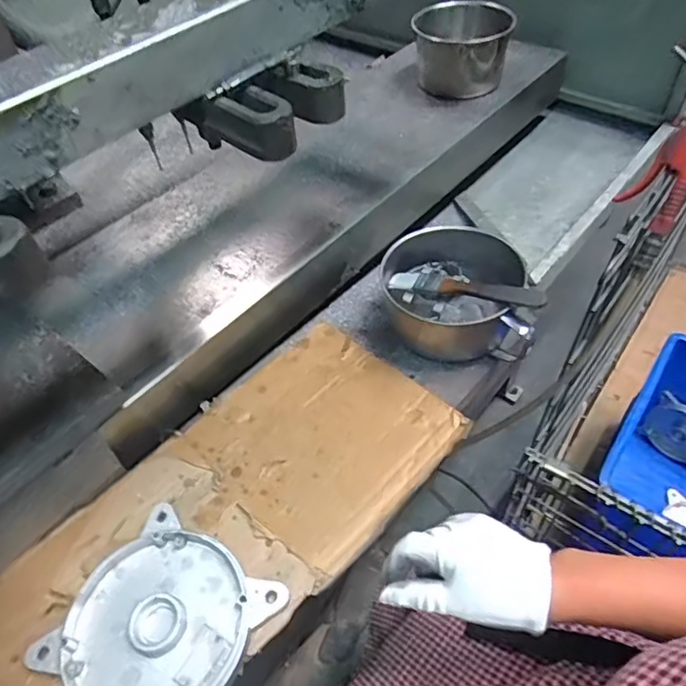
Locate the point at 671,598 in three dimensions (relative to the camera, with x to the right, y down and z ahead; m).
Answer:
(0.230, 0.178, 0.388)

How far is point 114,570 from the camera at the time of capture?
0.466 m

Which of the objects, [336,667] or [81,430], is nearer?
[81,430]

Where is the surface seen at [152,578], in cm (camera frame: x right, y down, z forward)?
(-15.7, 19.4, 46.2)

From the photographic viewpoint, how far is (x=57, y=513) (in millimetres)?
495

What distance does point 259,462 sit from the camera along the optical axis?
524mm

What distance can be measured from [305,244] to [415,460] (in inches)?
11.61

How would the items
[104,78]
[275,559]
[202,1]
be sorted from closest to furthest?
1. [104,78]
2. [202,1]
3. [275,559]

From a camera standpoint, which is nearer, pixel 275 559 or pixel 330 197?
pixel 275 559

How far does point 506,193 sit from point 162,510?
26.61 inches

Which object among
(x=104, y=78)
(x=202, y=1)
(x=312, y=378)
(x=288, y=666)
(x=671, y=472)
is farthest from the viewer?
(x=671, y=472)

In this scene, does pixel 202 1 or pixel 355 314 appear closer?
pixel 202 1

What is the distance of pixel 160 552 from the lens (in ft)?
1.547

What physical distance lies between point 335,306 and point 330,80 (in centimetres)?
34.0

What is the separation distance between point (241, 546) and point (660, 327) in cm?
133.2

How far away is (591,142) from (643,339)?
65.2cm

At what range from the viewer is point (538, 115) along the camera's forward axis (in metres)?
1.012

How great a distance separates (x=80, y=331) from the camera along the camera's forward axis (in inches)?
22.89

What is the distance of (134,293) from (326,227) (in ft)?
0.769

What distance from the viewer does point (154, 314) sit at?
0.593m

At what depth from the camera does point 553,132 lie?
0.997 metres

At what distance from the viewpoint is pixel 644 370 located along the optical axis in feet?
4.225

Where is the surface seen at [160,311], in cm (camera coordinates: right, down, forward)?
(-19.6, -3.4, 59.6)
